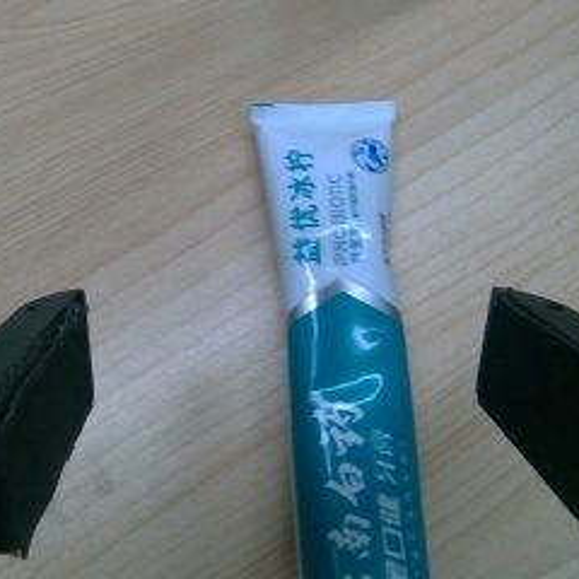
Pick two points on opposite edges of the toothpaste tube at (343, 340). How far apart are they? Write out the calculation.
True span ≈ 3.1 cm
Edge pixels: (290, 345), (403, 336)
Span in the image = sqrt((403 - 290)^2 + (345 - 336)^2) = 113 px
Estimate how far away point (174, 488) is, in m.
0.15
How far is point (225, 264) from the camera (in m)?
0.17
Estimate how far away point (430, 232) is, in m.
0.17
